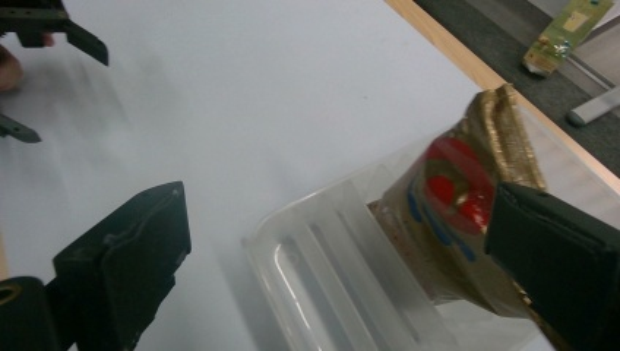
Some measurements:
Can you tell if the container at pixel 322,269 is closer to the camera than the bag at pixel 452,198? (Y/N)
N
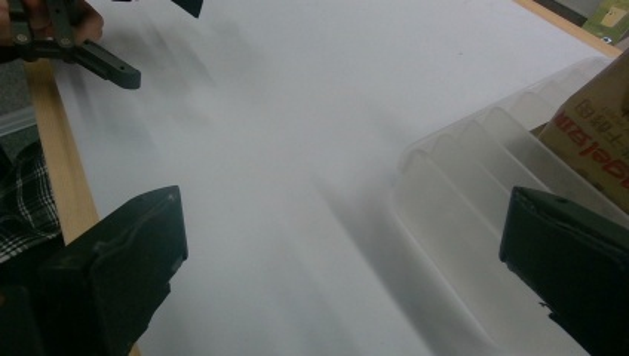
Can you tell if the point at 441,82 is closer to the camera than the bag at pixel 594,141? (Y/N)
N
